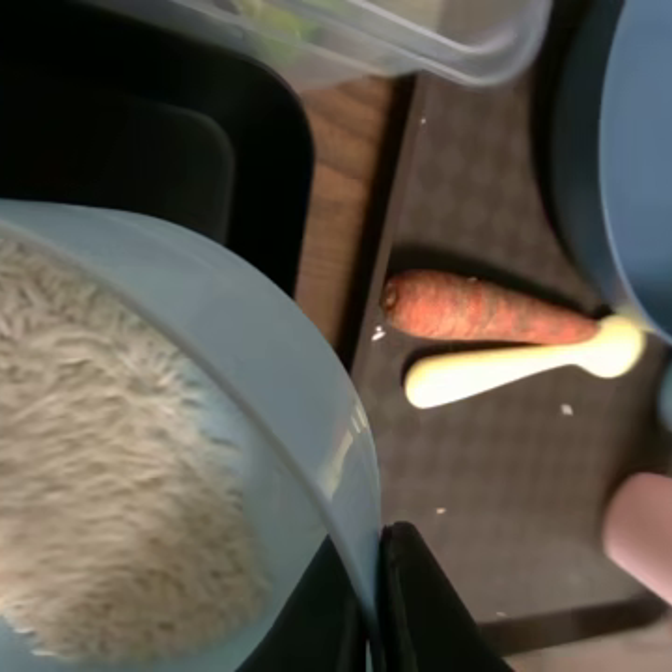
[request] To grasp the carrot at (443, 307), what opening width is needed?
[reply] Just about 2.2cm.
